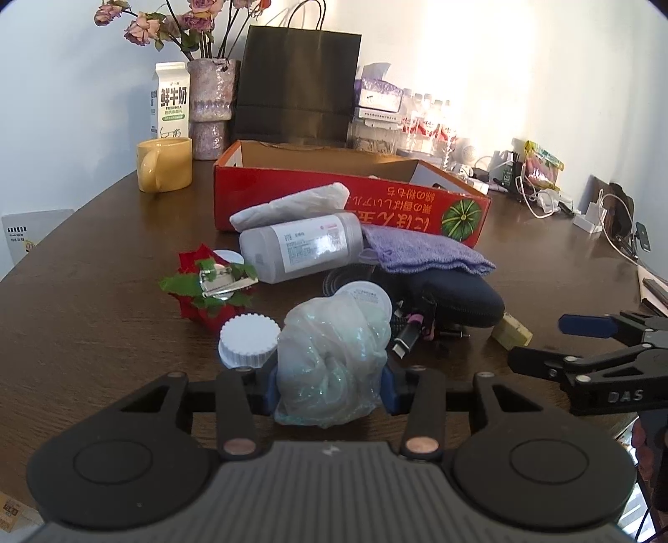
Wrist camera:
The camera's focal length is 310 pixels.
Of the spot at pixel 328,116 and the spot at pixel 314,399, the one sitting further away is the spot at pixel 328,116.
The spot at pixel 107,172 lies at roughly 27.0 inches from the camera.
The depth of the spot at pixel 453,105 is 29.3 inches.
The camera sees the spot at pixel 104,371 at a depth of 6.0 inches.
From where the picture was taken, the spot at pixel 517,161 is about 32.0 inches away.
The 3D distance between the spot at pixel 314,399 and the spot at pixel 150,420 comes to 2.8 inches.
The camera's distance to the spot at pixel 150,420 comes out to 2.4 inches.
